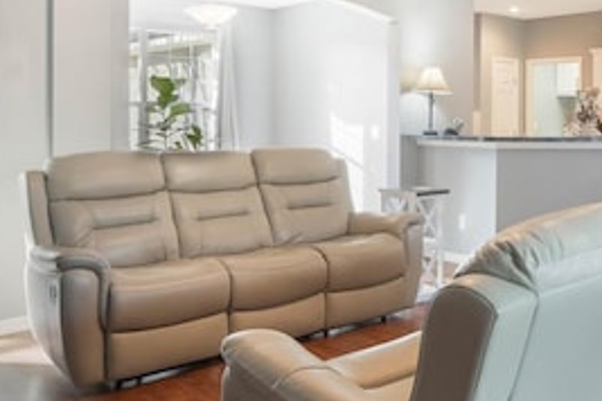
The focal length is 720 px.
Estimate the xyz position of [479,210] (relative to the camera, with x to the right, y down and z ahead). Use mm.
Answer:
(1496, 84, 5882)

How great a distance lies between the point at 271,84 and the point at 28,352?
204 inches

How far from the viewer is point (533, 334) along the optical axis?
4.89 feet

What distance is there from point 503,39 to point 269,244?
6.40 metres

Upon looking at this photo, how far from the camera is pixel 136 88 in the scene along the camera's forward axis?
8.13 metres

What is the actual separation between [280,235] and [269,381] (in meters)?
2.64

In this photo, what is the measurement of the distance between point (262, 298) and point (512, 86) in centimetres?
701

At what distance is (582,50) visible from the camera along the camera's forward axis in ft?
29.4

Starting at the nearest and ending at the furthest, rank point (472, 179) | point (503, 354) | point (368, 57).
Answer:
point (503, 354) < point (472, 179) < point (368, 57)

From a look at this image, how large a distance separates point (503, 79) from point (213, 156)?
6.27 metres

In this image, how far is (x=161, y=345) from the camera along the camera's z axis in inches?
144

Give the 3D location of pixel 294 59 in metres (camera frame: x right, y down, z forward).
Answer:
(-0.06, -1.66, 8.42)

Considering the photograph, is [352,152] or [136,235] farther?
[352,152]

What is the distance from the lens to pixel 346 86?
7585 millimetres

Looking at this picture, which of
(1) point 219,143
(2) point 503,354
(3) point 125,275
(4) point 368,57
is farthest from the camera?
(1) point 219,143

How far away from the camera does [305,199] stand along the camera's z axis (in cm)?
470

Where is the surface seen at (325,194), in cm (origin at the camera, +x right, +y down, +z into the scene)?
(18, -5, 478)

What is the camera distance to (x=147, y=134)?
311 inches

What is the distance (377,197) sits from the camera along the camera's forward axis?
738 cm

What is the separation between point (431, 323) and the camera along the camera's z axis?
4.97ft

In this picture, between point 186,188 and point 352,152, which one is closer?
point 186,188

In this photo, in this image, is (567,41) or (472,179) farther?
(567,41)

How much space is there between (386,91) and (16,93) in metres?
3.12
